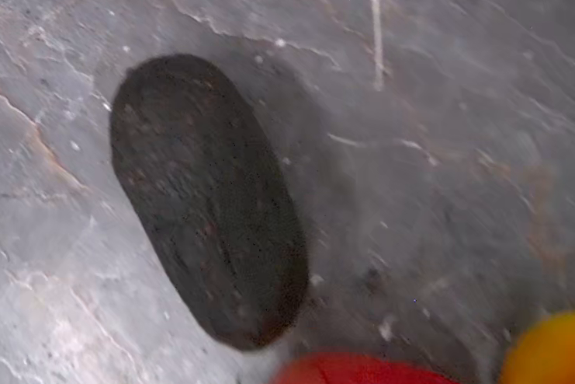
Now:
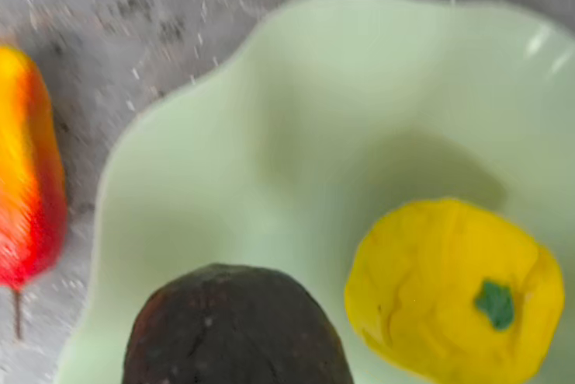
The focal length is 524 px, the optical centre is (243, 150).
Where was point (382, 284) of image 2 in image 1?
out of view
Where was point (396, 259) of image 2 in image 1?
out of view
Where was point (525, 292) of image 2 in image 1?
out of view
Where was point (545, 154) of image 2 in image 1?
out of view
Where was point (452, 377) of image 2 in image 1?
out of view
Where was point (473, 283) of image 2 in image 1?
out of view
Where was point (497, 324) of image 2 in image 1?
out of view
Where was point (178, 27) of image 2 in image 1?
out of view
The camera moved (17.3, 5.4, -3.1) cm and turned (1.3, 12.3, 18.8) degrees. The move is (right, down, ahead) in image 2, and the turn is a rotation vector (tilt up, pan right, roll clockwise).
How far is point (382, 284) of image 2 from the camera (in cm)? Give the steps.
In image 1: out of view, so can't triangulate
Depth ≈ 18.0 cm
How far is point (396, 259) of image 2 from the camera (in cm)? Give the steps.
In image 1: out of view, so can't triangulate
Depth ≈ 18.0 cm
